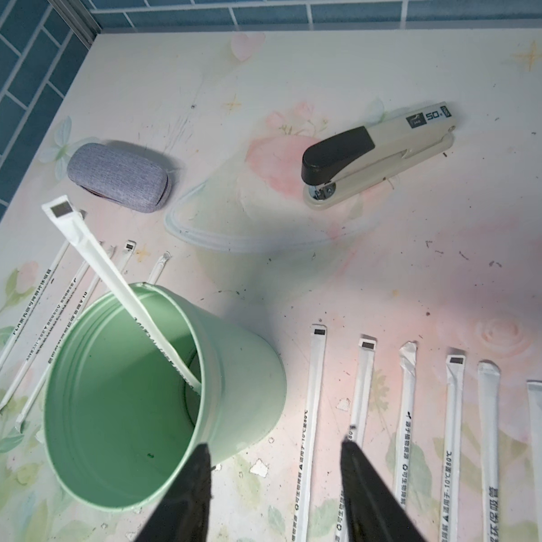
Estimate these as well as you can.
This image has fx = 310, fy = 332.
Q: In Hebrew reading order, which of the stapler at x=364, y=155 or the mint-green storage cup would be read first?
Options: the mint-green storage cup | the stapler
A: the stapler
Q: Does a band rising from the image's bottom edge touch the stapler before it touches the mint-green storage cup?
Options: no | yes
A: no
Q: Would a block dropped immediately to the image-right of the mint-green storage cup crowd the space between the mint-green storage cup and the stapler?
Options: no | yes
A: yes
